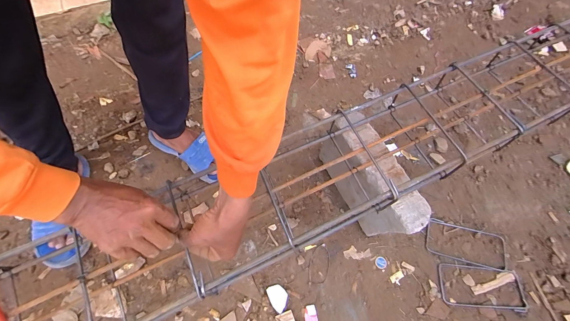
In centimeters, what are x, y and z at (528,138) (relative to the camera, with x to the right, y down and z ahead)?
(77.5, -7.0, 81.9)

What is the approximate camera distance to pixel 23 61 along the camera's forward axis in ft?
1.467

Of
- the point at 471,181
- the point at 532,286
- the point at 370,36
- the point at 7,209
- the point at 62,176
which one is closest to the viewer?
the point at 7,209

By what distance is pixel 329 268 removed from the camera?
62.1 cm

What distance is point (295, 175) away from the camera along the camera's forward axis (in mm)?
728

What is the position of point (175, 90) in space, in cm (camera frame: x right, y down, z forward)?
(-24.8, -15.8, 58.4)

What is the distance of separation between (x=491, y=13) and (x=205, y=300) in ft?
4.796

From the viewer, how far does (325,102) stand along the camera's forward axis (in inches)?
33.74

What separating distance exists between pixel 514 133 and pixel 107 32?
1.222 metres

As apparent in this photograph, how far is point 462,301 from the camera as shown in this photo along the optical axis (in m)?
0.601

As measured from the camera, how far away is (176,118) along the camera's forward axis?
63.7 centimetres

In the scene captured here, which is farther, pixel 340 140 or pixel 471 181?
pixel 471 181

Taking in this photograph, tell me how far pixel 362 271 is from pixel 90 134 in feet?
2.761

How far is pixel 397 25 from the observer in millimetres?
1016

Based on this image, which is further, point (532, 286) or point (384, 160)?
point (532, 286)

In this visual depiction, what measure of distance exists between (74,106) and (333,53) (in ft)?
2.855

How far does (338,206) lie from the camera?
2.274 ft

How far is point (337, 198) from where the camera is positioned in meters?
0.703

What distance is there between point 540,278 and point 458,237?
0.671ft

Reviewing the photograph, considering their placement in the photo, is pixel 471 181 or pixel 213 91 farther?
pixel 471 181

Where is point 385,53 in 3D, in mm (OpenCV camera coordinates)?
(376, -399, 964)

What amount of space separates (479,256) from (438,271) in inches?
4.88

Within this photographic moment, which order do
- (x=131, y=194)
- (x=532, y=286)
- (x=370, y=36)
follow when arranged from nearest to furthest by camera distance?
(x=131, y=194), (x=532, y=286), (x=370, y=36)
